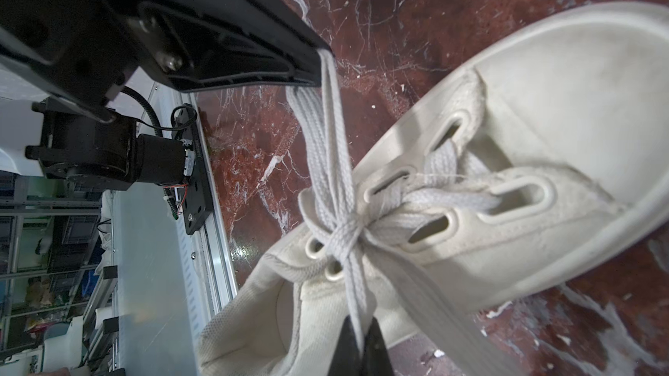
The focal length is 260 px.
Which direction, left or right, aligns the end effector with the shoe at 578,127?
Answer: right
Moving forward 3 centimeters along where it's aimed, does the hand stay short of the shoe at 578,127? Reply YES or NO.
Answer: NO
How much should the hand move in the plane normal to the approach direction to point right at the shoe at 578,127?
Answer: 7.0 centimeters right and 6.4 centimeters up
